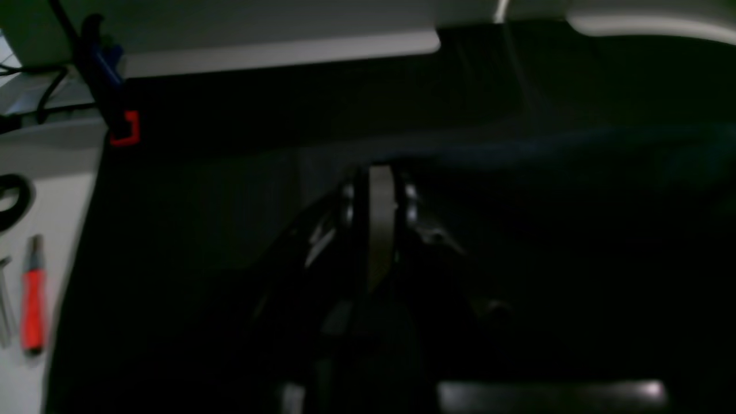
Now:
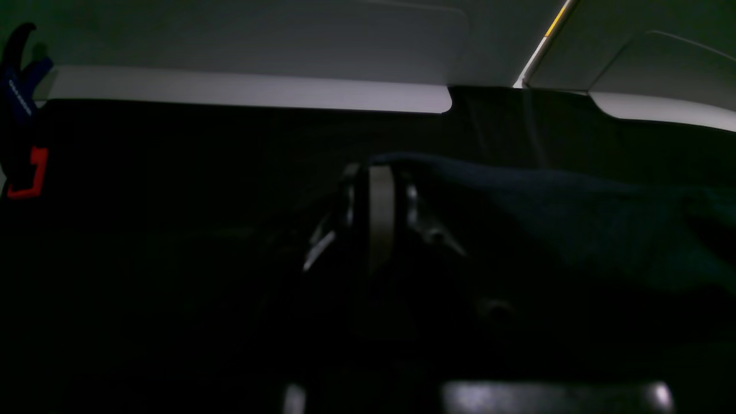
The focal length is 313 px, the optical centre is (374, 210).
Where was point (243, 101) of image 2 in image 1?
[270, 62]
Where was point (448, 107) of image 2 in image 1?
[439, 47]
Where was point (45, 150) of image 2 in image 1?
[135, 112]
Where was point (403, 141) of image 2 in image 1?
[402, 76]
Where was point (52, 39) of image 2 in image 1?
[121, 32]
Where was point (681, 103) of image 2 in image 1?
[654, 16]
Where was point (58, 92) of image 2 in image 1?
[131, 73]
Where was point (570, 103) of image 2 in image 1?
[547, 29]
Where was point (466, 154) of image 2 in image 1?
[455, 80]
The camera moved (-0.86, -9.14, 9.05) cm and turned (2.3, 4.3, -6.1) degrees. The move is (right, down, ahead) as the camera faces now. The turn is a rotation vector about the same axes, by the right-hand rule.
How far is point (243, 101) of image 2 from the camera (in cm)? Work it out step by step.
Match in image 1: (270, 62)
Lens distortion: small
Without the rotation = (270, 62) rotated by (-2.3, -4.3, 6.1) degrees = (261, 62)
Shift in y = 62 - 101 = -39 px
Pixels from centre = 62 - 210 = -148 px
Depth = (focal length · move down - pixels from centre · move ahead) / shift = (313 · (-9.14) - (-148) · 9.05) / (-39) = (-2860.82 - (-1339.4)) / (-39) = -1521.42 / (-39) = 39.0 cm
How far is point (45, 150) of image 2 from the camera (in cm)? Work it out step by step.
Match in image 1: (135, 112)
Lens distortion: too large to triangulate
Estimated depth ≈ 31.0 cm
